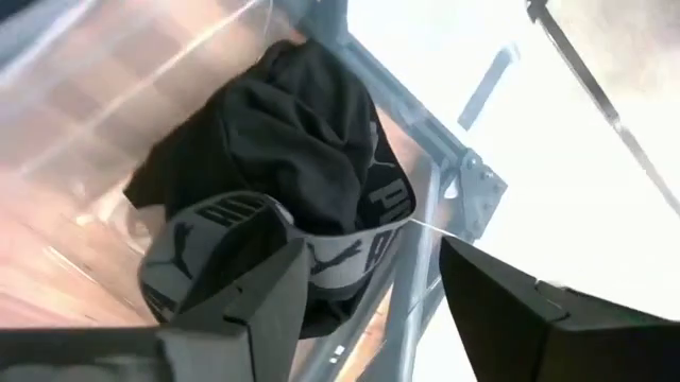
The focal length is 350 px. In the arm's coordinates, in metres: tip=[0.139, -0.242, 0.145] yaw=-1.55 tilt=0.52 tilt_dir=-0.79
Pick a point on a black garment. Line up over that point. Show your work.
Black garment: at (287, 138)
Spot straight below the gripper: (314, 226)
Offset right in the image ≈ -0.011 m
Offset up in the image ≈ 0.046 m
Image right, in the arm's axes = (cos(yaw), sin(yaw)) = (cos(-1.55), sin(-1.55)) = (0.021, -1.000)
Image up, in the arm's axes = (-sin(yaw), cos(yaw)) = (1.000, 0.021)
Move = offset right · image right + offset up · image up = -0.011 · (0.021, -1.000) + 0.046 · (1.000, 0.021) = (0.046, 0.012) m
Target = tip + move = (0.139, -0.242) + (0.046, 0.012) = (0.185, -0.230) m
Length of the move = √(0.046² + 0.012²) = 0.048 m
Lined up already (within 0.02 m)? 0.048 ≥ 0.02, so no
